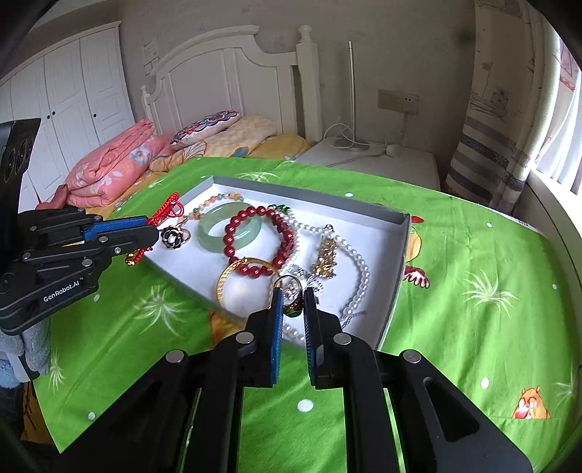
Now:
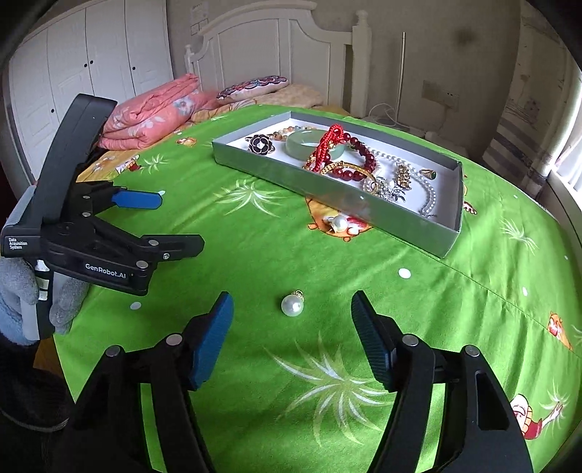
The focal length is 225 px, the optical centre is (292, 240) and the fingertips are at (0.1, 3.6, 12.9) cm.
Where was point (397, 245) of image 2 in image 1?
[302, 370]
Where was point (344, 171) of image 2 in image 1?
[250, 268]
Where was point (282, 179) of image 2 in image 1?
[185, 290]
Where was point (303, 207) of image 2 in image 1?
[205, 324]
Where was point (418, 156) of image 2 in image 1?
[355, 214]
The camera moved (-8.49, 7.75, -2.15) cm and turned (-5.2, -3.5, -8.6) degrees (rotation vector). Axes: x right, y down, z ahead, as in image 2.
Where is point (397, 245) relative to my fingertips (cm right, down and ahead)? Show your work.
Same point in image 1: (302, 370)
Lens distortion: too large to triangulate
Depth ≈ 17.3 cm
Right of the camera ≈ 8.8 cm
Down from the camera ≈ 0.4 cm
Offset = (right, down, depth) − fingertips = (8.8, 0.4, 17.3) − (0.1, 3.6, 12.9) = (8.7, -3.2, 4.4) cm
Is that point where the fingertips would close? no
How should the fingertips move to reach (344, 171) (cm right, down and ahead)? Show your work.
Same point in image 1: (250, 268)
Lens distortion: small
Corrected for the turn = (250, 268) rotated by (5.2, 3.5, 8.6) degrees = (262, 242)
Shift in x = 262 − 344 = -82 px
Pixels from centre = 262 − 292 = -30 px
Depth = (focal length × move right − pixels from centre × move ahead) ÷ shift = (225 × (-8.49) − (-30) × (-2.15)) ÷ (-82) = (-1910.25 − 64.5) ÷ (-82) = -1974.75 ÷ (-82) = 24.1 cm
Right of the camera ≈ 5.8 cm
Down from the camera ≈ -7.8 cm
Offset = (right, down, depth) − fingertips = (5.8, -7.8, 24.1) − (0.1, 3.6, 12.9) = (5.7, -11.4, 11.2) cm
Is that point where the fingertips would close? no
